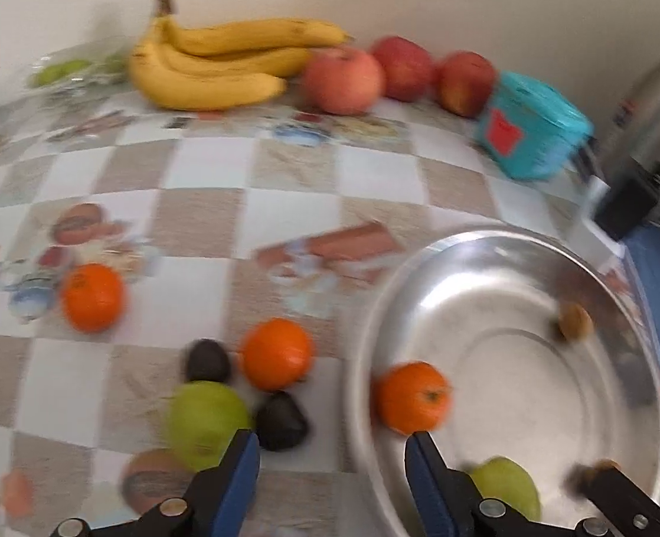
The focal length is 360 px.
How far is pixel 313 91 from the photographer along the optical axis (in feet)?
1.003

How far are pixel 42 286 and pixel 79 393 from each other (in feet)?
0.300

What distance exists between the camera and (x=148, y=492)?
13.8 cm

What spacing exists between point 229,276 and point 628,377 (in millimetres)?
289

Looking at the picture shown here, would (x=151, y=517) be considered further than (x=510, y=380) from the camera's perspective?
No

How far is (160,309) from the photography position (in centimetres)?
19.7

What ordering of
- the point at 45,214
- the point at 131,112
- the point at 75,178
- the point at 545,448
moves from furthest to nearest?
the point at 131,112 > the point at 75,178 > the point at 45,214 > the point at 545,448

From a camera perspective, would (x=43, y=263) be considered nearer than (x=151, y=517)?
No

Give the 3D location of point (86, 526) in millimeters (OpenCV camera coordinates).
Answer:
(-58, 56, 54)

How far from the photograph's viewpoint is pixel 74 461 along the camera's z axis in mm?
139

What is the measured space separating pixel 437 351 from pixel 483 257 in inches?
2.81

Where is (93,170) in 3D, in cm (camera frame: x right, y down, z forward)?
(-20.0, -9.6, 25.9)

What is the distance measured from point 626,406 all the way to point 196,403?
0.278 metres

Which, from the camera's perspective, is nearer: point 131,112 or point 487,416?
point 487,416

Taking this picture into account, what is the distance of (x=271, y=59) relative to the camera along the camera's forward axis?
32.0 centimetres

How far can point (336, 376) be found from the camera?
0.611 ft

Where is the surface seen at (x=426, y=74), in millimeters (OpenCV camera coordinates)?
(99, -210, 336)

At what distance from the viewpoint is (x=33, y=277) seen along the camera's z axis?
199 millimetres

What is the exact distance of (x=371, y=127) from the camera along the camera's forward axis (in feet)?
1.046

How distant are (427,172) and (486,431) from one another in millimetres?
206

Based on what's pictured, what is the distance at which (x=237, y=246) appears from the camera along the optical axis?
0.742ft

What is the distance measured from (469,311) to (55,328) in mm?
266

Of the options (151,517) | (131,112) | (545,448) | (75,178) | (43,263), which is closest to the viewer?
(151,517)
